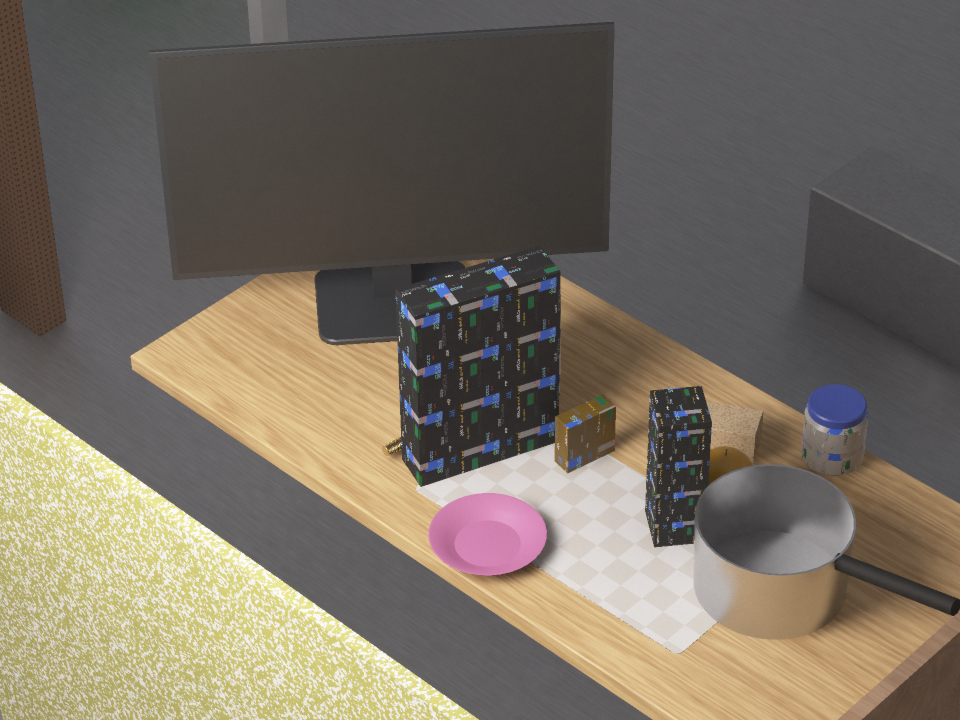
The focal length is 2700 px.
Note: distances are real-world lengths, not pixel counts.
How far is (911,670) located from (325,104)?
44.08 inches

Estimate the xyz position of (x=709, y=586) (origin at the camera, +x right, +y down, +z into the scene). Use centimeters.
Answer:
(28.5, 28.2, 336.0)

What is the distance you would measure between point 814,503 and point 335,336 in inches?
29.78

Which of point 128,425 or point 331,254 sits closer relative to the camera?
point 331,254

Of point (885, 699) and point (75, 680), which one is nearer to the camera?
point (885, 699)

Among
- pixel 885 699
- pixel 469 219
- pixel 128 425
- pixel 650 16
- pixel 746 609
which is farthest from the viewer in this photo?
pixel 650 16

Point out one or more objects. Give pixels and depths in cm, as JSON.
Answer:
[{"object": "box", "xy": [676, 462], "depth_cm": 339.2}, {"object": "pot", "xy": [783, 554], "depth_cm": 346.8}]

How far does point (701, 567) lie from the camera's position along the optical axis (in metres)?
3.363

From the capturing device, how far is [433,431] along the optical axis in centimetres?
352.4

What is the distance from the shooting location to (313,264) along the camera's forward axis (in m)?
3.807

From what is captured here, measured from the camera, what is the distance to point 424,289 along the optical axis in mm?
3426

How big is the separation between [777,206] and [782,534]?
6.823 ft

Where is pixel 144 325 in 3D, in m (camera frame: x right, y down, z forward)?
(-0.649, -0.067, 5.223)

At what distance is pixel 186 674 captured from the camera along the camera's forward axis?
3.448m

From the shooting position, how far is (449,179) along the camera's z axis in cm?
373.3

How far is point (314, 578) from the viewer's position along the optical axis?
15.391ft

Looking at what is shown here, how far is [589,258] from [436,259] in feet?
5.160

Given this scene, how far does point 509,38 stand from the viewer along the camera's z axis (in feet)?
11.788
